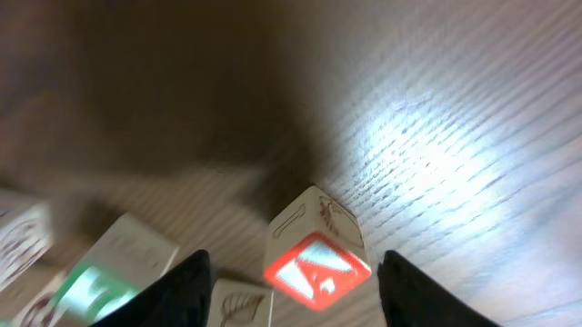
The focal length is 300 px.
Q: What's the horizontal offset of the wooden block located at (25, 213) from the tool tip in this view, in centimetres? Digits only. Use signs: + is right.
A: -11
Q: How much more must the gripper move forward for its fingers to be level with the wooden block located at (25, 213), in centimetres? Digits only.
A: 3
